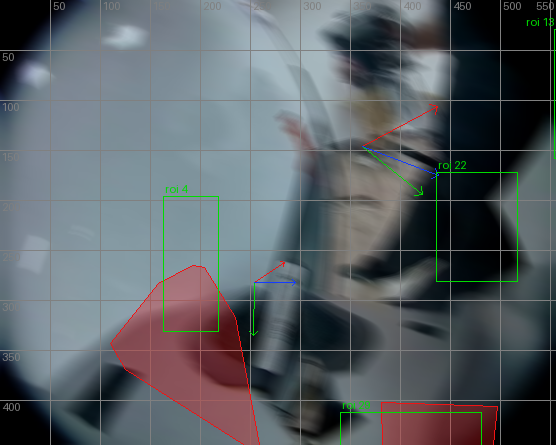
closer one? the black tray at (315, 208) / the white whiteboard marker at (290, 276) The white whiteboard marker
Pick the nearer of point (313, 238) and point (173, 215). Point (173, 215)
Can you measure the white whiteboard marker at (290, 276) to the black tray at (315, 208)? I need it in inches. About 4.0 in
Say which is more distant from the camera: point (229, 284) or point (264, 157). Point (264, 157)
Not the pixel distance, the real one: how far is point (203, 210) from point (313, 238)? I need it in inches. About 4.8 in
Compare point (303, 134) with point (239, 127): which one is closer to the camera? Point (239, 127)
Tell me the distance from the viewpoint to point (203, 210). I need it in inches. About 3.1 in
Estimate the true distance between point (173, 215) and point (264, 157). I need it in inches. About 4.4 in
